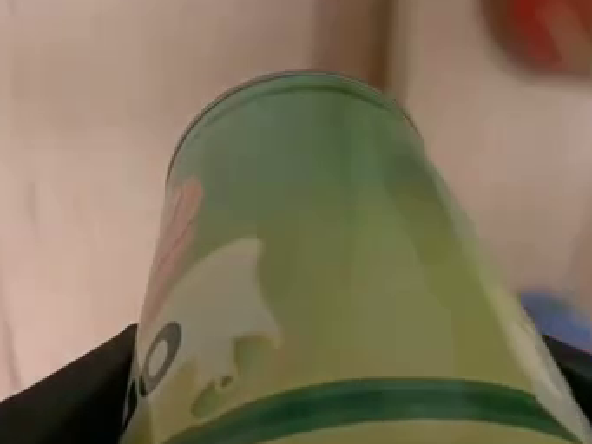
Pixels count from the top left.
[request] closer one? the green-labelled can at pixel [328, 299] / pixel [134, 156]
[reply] the green-labelled can at pixel [328, 299]
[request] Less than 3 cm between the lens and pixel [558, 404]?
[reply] no
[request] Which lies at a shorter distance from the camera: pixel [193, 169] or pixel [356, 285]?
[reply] pixel [356, 285]
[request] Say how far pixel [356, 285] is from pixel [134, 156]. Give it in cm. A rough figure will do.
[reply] about 15 cm
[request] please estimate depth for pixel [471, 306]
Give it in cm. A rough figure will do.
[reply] about 7 cm
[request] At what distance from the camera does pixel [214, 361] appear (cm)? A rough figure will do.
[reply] about 7 cm
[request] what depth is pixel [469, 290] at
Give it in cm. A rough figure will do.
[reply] about 8 cm
